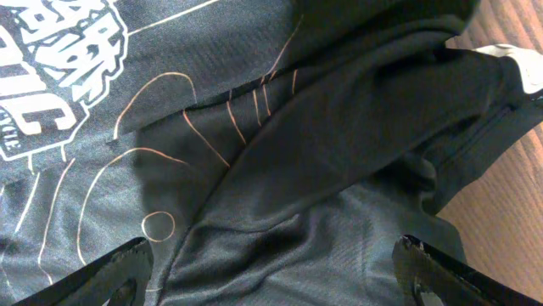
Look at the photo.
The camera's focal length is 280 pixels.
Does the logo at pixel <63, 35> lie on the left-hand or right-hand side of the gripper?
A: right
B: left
B
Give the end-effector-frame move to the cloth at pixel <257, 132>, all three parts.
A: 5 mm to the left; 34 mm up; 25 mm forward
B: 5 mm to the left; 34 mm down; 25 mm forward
A
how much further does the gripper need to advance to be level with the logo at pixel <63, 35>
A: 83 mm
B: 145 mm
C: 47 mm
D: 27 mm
D
